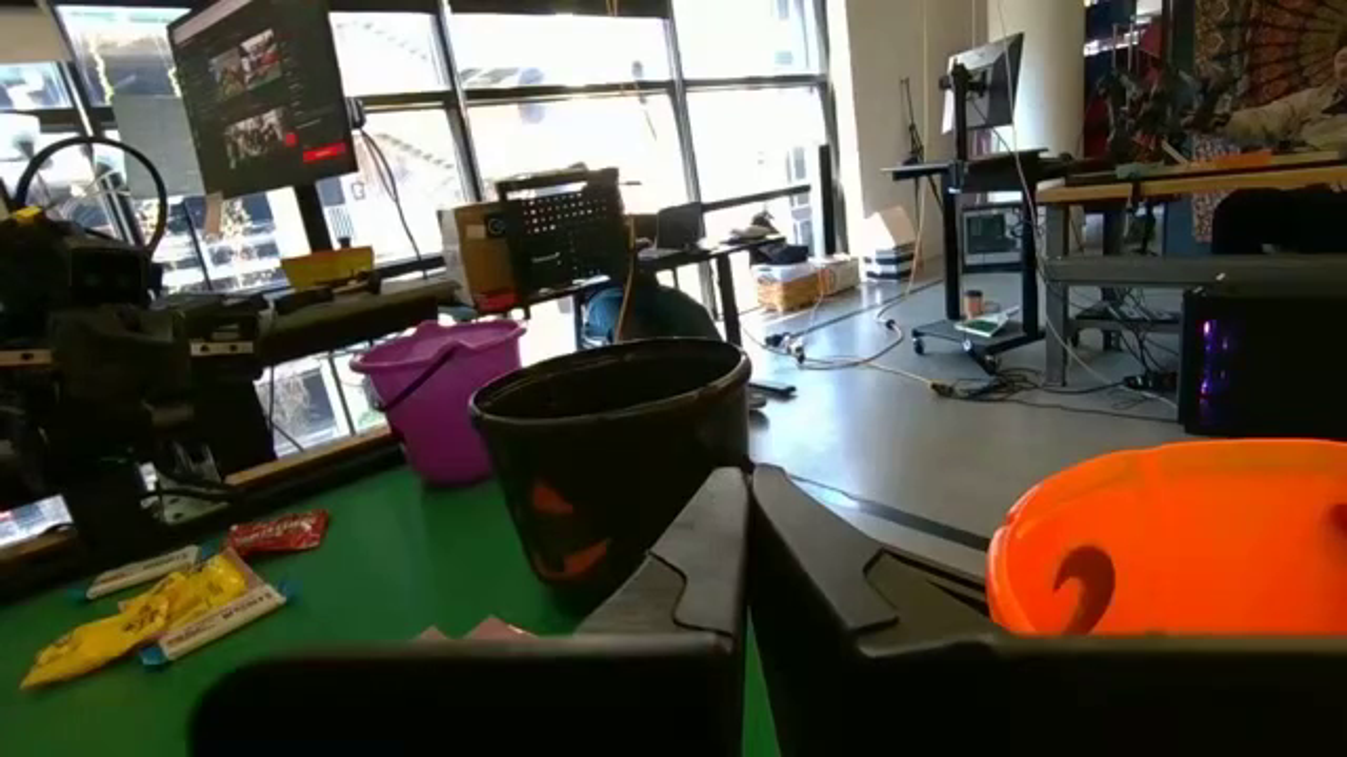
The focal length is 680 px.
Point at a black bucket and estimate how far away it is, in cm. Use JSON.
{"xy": [611, 423], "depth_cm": 35.2}
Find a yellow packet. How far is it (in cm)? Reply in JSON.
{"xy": [114, 633], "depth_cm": 46.4}
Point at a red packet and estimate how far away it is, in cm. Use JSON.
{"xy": [287, 535], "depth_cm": 58.1}
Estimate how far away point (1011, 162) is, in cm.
312.5
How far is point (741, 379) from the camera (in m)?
0.401
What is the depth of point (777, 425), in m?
3.137
